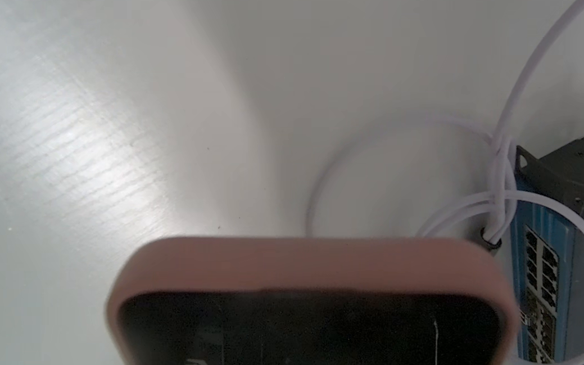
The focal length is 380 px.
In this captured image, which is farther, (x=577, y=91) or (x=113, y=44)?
(x=577, y=91)

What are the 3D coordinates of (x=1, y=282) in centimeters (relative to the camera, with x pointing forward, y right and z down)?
(16.9, -12.3, 3.9)

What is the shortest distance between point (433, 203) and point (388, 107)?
0.228 ft

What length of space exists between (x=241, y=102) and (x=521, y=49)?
0.132 metres

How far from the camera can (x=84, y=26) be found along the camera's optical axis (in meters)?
0.124

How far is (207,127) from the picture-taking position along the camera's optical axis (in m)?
0.153

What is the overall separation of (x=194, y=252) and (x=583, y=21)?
203mm

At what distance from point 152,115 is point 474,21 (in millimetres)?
138

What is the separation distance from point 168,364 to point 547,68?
20.0 centimetres

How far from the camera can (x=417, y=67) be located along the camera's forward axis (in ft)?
0.526

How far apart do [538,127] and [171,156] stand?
0.189 meters

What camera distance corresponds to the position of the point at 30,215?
0.511 ft

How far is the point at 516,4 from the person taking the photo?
15.5 cm

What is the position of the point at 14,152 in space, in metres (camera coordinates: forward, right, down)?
(0.141, -0.100, -0.011)

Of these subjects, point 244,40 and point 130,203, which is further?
point 130,203

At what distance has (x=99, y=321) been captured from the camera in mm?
195

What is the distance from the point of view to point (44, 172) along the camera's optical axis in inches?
5.80

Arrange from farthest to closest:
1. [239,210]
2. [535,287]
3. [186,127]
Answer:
[535,287] > [239,210] > [186,127]

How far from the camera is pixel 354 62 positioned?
0.152 metres

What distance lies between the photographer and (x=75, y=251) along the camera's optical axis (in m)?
0.169

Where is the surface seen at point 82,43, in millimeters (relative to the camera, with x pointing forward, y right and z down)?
(126, -69, -44)

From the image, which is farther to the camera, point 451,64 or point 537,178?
point 537,178

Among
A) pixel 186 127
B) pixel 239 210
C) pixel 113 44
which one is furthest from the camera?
pixel 239 210
